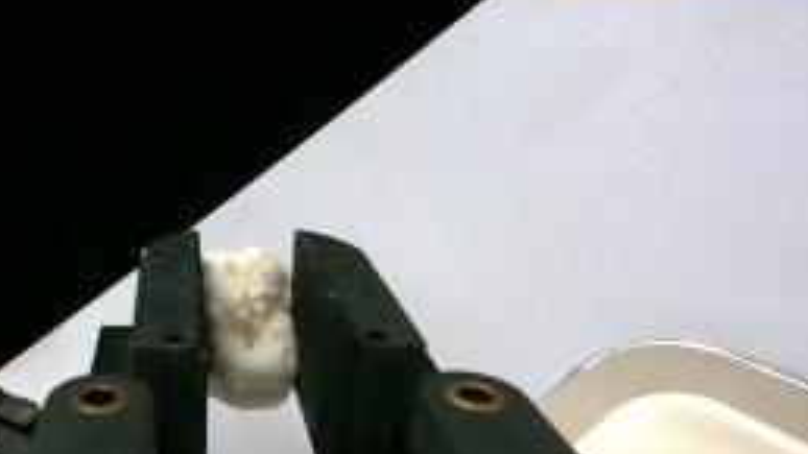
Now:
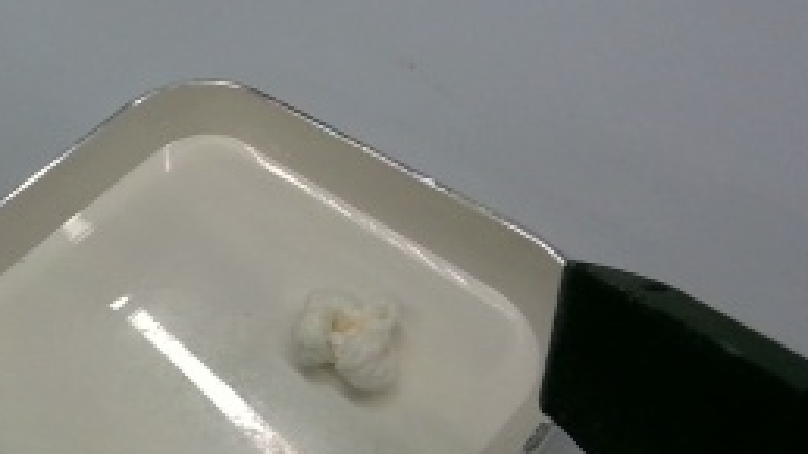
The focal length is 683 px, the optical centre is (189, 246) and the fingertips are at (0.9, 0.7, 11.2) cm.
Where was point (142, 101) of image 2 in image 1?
[594, 362]
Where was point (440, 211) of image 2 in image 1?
out of view
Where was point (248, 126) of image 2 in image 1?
[725, 386]
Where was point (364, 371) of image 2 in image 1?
out of view
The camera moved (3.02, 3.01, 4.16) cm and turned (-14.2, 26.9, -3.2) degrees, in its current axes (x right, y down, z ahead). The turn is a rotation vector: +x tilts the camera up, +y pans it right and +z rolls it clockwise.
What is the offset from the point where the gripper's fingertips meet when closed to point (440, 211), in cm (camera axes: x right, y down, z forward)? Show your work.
Same point in image 1: out of view, so can't triangulate
Estimated depth: about 17.3 cm
Right of the camera = (x - centre x) * depth / focal length = (440 - 189) * 17.3 / 683 = 6.4 cm
Down from the camera = (y - centre y) * depth / focal length = (211 - 246) * 17.3 / 683 = -0.9 cm
Offset = (right, down, depth) - fingertips = (6.4, -0.9, 17.3) - (0.9, 0.7, 11.2) = (5.5, -1.6, 6.1) cm
Between the fingers? no
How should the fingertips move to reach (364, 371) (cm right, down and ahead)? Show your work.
Same point in image 1: out of view, so can't triangulate
Estimated depth: about 15.6 cm
Right of the camera = (x - centre x) * depth / focal length = (364 - 189) * 15.6 / 683 = 4.0 cm
Down from the camera = (y - centre y) * depth / focal length = (371 - 246) * 15.6 / 683 = 2.9 cm
Offset = (right, down, depth) - fingertips = (4.0, 2.9, 15.6) - (0.9, 0.7, 11.2) = (3.1, 2.2, 4.4) cm
Between the fingers? no
